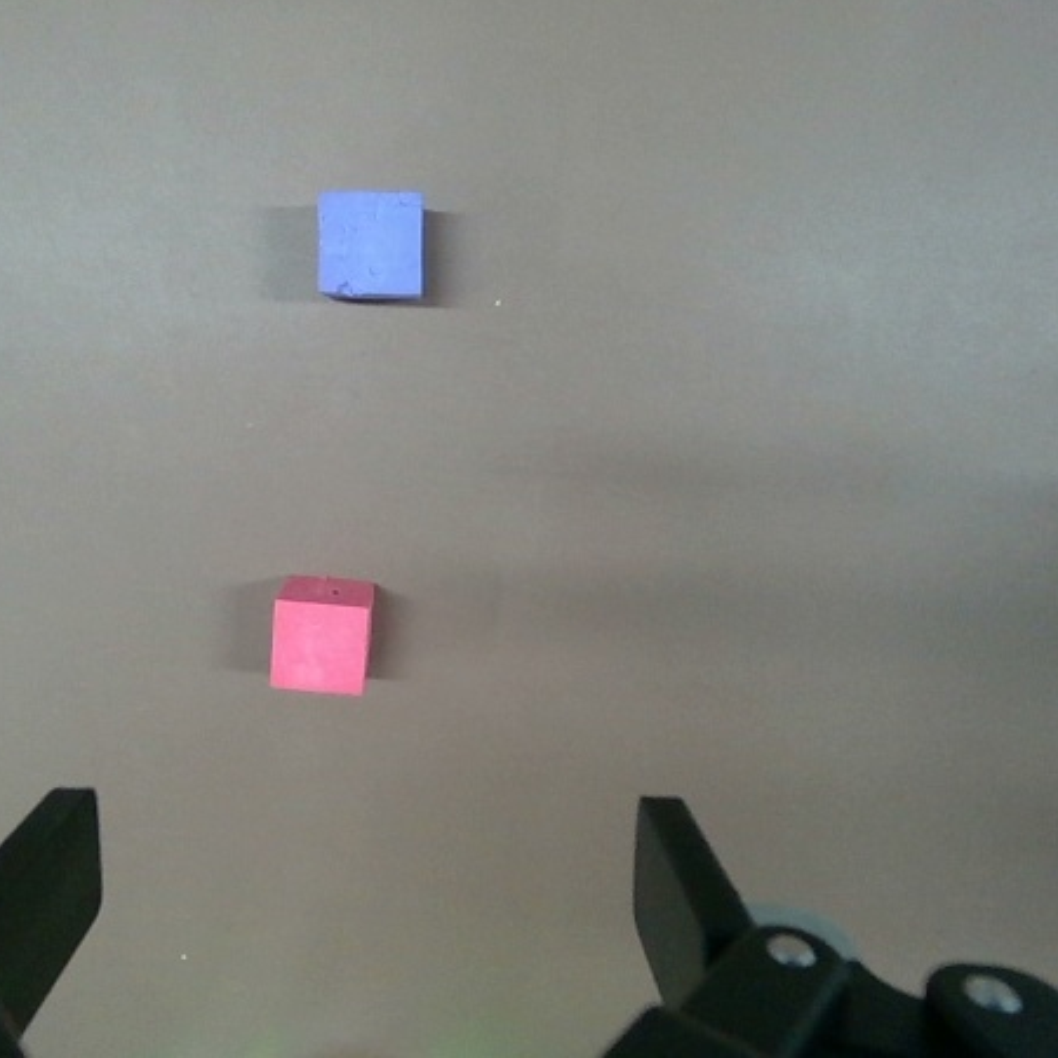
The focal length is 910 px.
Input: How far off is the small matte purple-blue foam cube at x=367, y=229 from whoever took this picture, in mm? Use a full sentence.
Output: The depth of the small matte purple-blue foam cube at x=367, y=229 is 532 mm.
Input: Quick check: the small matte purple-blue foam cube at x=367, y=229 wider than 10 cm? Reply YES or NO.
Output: NO
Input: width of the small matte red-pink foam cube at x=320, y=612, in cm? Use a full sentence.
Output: For the small matte red-pink foam cube at x=320, y=612, the width is 6.1 cm.
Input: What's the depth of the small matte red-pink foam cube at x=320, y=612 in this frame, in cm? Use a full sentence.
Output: Along the camera's viewing axis, the small matte red-pink foam cube at x=320, y=612 is 57.6 cm out.
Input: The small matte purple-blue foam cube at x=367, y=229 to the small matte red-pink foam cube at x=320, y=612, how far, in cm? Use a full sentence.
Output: The direct distance between the small matte purple-blue foam cube at x=367, y=229 and the small matte red-pink foam cube at x=320, y=612 works out to 23.5 cm.
